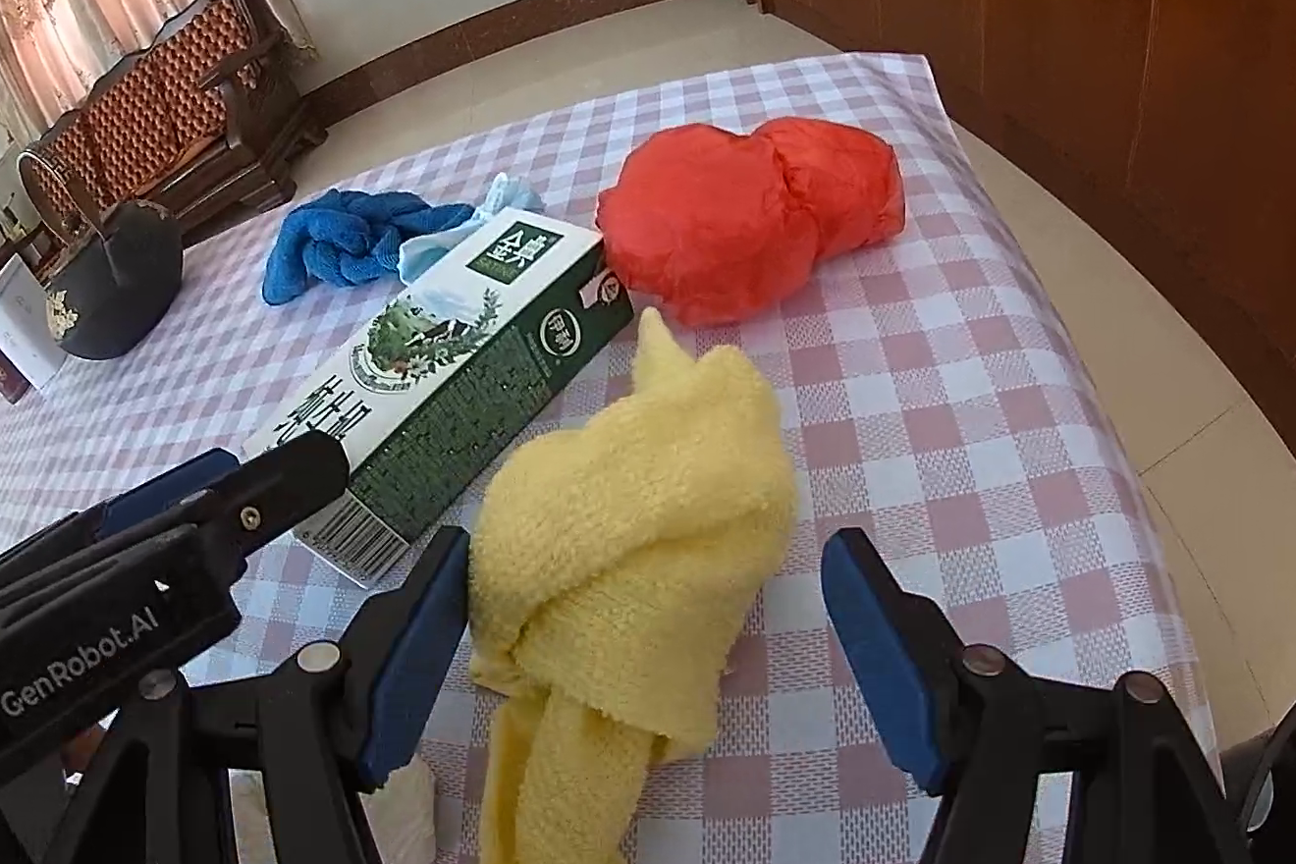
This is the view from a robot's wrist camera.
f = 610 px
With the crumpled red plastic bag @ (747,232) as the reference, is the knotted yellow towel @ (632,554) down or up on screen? down
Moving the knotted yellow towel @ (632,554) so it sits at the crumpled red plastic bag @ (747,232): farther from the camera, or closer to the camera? farther
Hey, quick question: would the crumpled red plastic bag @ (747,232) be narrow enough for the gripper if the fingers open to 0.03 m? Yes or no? no
